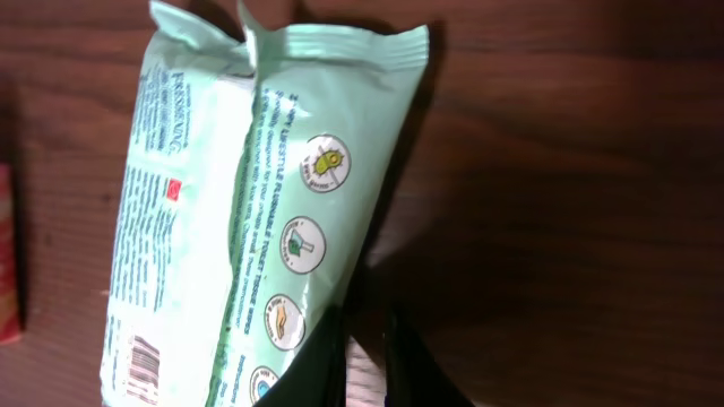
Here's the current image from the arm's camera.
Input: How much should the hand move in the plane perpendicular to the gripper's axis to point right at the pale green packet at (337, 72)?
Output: The horizontal and vertical correction to target the pale green packet at (337, 72) is 0.5 cm left and 6.3 cm up.
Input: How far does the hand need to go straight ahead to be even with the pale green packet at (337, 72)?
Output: Ignoring sideways offset, the pale green packet at (337, 72) is ahead of the fingertips along the gripper's axis by 1.6 cm.
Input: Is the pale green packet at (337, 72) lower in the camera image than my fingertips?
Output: No.
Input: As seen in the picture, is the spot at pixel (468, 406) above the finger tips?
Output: No.
